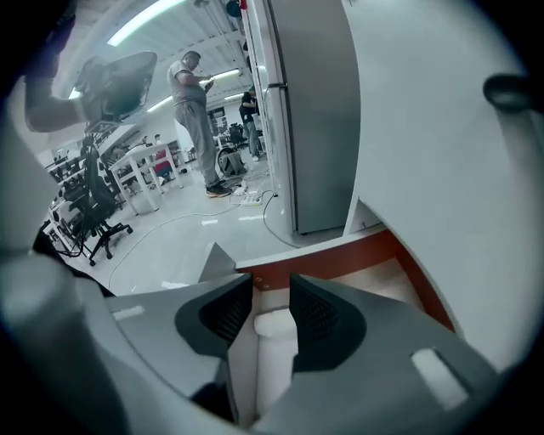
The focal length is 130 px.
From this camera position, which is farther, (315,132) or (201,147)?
(201,147)

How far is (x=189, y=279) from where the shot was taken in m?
0.538

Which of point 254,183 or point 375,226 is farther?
point 254,183

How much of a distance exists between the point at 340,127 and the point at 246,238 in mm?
707

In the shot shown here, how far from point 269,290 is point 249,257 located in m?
0.417

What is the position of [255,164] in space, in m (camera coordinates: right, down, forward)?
(-0.335, -0.916, 2.238)

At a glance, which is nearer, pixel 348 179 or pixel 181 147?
pixel 348 179

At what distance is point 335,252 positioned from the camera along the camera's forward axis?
160 mm

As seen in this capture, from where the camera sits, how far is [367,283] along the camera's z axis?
0.172 m

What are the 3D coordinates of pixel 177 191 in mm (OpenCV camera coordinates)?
(-1587, -379, 1807)

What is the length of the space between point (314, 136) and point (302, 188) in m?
0.209

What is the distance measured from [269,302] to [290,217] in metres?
0.436

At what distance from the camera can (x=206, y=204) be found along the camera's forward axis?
3.919 feet

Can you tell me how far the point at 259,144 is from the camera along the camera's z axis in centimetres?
254.0

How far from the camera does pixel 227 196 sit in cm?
125.6

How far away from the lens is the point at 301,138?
413mm

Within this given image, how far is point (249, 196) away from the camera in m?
1.168
